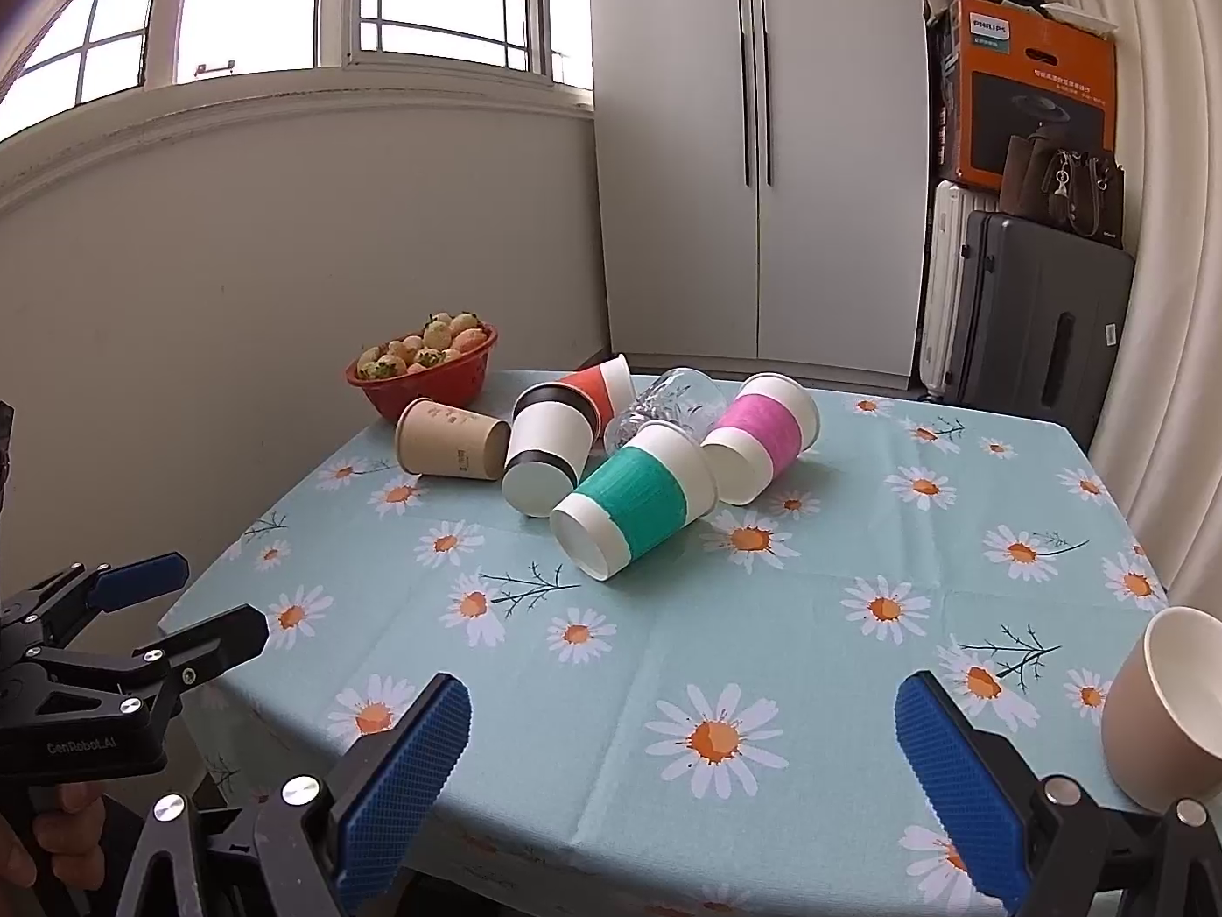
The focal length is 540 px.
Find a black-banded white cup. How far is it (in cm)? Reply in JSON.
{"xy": [556, 423], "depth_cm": 38.8}
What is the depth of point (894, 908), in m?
0.168
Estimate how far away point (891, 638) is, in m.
0.287
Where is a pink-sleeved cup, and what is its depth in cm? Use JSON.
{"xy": [770, 423], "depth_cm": 38.0}
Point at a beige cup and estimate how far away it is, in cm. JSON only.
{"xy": [439, 439], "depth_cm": 41.0}
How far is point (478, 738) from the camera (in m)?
0.245
